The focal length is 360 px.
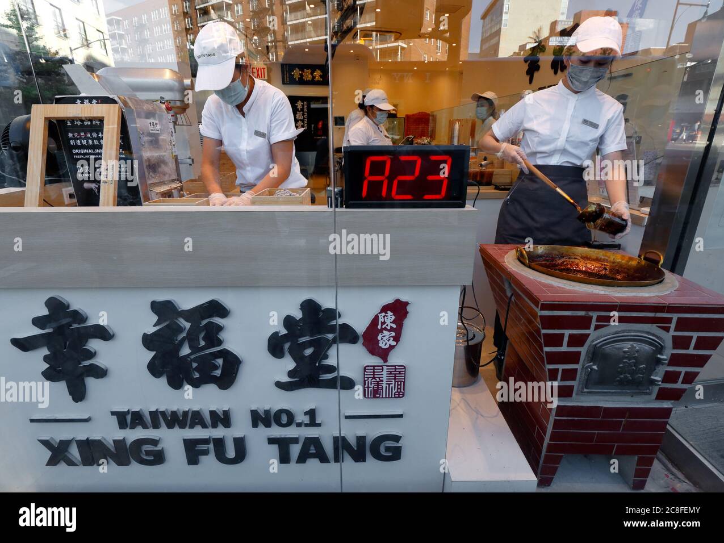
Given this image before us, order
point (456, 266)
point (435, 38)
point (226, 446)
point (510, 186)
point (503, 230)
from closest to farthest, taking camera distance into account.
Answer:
point (456, 266) < point (226, 446) < point (503, 230) < point (510, 186) < point (435, 38)

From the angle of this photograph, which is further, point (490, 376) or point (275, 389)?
point (490, 376)

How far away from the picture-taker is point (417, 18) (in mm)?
4987

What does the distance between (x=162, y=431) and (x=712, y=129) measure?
3.06 metres

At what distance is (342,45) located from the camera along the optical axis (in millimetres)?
4842

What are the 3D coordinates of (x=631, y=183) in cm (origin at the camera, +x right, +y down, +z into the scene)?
(168, -55, 226)

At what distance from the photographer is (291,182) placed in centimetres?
192

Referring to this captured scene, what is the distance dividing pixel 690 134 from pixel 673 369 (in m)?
1.48

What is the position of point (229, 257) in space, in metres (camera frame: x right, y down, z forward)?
(-0.44, -0.05, 1.19)

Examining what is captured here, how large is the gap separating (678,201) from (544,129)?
0.95m

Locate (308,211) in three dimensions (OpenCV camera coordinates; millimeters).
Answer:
(-175, -196, 1171)

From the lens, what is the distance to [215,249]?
1.18 meters

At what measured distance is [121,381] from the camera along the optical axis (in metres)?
1.32

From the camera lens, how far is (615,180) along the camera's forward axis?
183 cm

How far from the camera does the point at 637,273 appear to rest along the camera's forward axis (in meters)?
1.52

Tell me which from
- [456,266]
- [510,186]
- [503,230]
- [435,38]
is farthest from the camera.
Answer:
[435,38]

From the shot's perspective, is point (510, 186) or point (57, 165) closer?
point (57, 165)

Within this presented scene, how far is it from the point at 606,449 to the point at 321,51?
6197 mm

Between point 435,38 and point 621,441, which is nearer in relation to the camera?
point 621,441

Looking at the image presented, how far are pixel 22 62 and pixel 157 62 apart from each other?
1480 millimetres

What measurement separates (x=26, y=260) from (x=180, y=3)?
13.8ft

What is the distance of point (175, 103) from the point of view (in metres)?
3.44

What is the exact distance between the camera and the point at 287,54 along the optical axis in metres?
5.96
